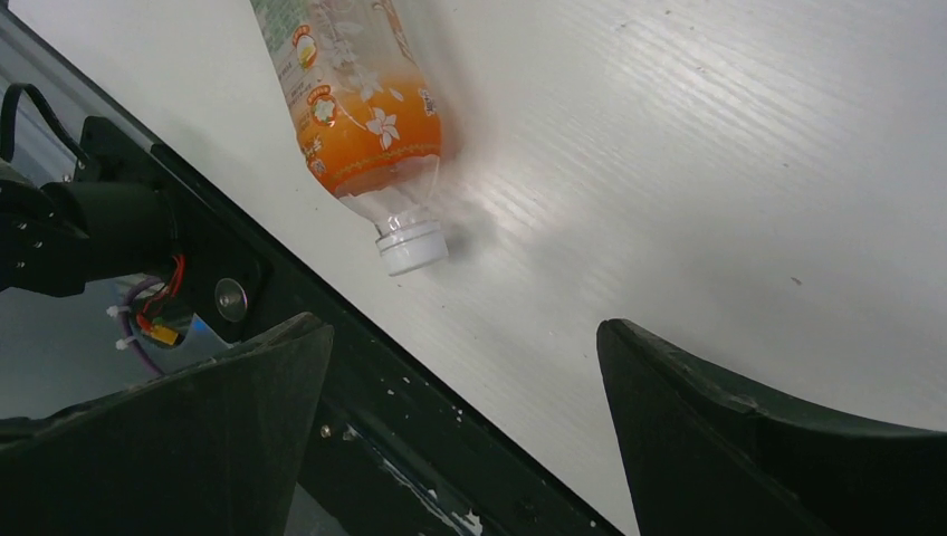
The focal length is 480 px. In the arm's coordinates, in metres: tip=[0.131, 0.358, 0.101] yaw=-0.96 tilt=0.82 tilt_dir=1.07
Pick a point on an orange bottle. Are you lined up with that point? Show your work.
Orange bottle: at (356, 101)
Going straight down, the gripper lands at: (547, 276)
Error right in the picture ≈ -0.063 m
Error up in the picture ≈ 0.076 m
Picture right, in the arm's axes = (cos(yaw), sin(yaw)) = (cos(-0.96), sin(-0.96)) = (0.574, -0.819)
Picture up, in the arm's axes = (-sin(yaw), cos(yaw)) = (0.819, 0.574)
Move = error right · picture right + error up · picture up = -0.063 · (0.574, -0.819) + 0.076 · (0.819, 0.574) = (0.026, 0.095) m
Goal = tip + move = (0.131, 0.358) + (0.026, 0.095) = (0.157, 0.453) m
Length of the move = √(0.026² + 0.095²) = 0.098 m
Lined up (within 0.02 m)? 0.098 ≥ 0.02, so no
